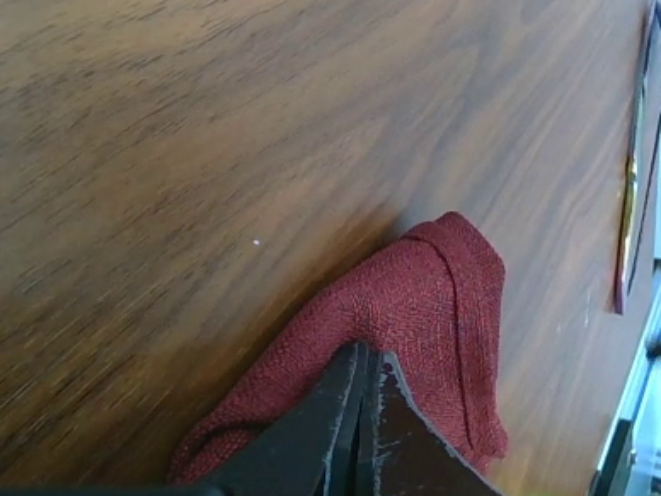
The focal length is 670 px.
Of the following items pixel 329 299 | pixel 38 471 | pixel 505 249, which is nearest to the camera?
pixel 38 471

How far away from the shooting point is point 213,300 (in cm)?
12.1

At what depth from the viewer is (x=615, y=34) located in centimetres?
34.5

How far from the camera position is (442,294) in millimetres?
167

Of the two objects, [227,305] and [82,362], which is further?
[227,305]

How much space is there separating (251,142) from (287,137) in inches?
0.41

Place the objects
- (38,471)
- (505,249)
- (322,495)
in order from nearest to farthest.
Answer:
1. (322,495)
2. (38,471)
3. (505,249)

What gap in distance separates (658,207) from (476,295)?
1.681 ft

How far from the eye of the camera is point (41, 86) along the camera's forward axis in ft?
0.295

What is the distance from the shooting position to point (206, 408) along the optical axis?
12.4 centimetres

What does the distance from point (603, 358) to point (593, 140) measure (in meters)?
0.179

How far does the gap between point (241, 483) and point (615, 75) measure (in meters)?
0.352

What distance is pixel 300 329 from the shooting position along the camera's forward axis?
13.6 cm

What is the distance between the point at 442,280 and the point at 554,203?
5.76 inches

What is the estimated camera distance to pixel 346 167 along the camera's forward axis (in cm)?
15.0

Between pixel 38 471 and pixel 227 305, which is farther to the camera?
pixel 227 305

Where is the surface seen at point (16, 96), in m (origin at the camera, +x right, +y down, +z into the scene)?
(-0.039, -0.019, 0.087)

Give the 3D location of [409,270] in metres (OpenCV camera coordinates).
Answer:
(0.019, 0.005, 0.158)

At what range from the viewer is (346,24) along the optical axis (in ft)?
0.465

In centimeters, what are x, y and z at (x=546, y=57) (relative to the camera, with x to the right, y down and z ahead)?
(8.5, -7.5, 25.3)

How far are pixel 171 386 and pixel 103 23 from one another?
0.059 m

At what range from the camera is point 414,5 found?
164 mm

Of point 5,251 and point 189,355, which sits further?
point 189,355
